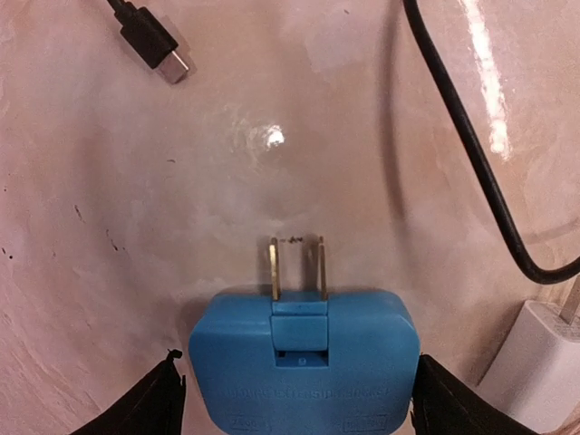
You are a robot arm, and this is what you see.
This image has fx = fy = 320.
Measured from the camera, the farther of the spot at pixel (87, 418) and the spot at pixel (548, 204) is the spot at pixel (87, 418).
In this image, the spot at pixel (29, 268) is behind the blue plug at pixel (304, 367) by roughly 2.2 cm.
In the real scene, the blue plug at pixel (304, 367) and the white charger at pixel (535, 363) are separated by 7.0 cm, point to point.
Relative to the camera, the white charger at pixel (535, 363) sits at a depth of 6.9 cm.
The spot at pixel (224, 82) sits 7.7 cm from the camera.
The camera sees the spot at pixel (54, 406) at a depth of 13.2 cm.
The photo places the spot at pixel (413, 237) at a depth of 8.4 cm.
